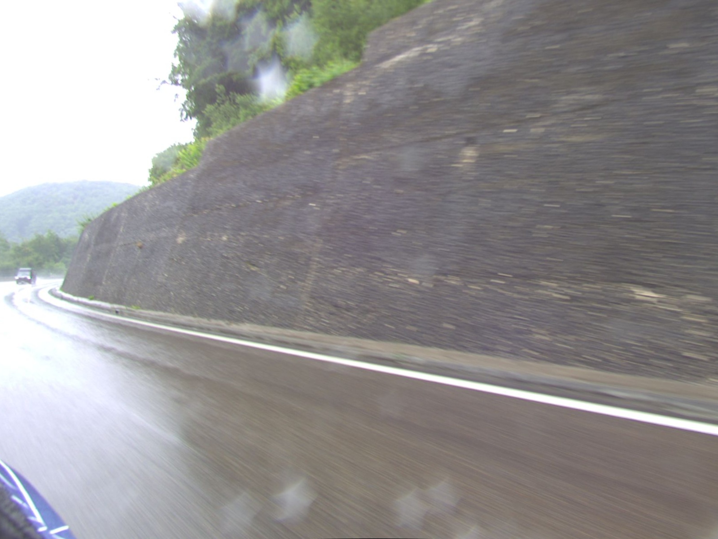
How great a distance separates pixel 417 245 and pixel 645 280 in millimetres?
4166

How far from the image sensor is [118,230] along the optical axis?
2786 centimetres

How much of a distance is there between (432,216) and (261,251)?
6.26 metres

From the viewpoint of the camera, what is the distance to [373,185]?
10622 millimetres

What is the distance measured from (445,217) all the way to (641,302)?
3797 mm

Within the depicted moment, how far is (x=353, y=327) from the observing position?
32.2 ft

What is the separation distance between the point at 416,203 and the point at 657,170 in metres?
4.45

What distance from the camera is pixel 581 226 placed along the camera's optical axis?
6.89 metres

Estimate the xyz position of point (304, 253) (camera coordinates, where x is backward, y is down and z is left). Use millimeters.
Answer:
(-11905, -424, 1430)

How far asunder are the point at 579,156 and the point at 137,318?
1625 cm

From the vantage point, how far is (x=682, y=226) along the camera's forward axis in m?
5.96

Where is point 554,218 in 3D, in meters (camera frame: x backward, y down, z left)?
(-7.27, -0.82, -3.23)

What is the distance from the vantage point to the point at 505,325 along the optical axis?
7347mm

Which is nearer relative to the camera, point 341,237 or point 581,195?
point 581,195

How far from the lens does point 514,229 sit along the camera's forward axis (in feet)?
25.3

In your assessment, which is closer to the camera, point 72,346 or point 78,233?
point 72,346

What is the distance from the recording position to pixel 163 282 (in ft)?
61.4

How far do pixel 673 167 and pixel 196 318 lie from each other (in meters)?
13.7

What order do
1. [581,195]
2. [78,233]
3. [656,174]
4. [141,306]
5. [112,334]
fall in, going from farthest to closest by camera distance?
1. [78,233]
2. [141,306]
3. [112,334]
4. [581,195]
5. [656,174]

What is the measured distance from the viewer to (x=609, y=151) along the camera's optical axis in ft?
22.5

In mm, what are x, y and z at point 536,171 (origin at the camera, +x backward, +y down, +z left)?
(-7786, -1675, -3147)

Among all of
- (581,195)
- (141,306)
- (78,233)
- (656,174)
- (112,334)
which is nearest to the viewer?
(656,174)
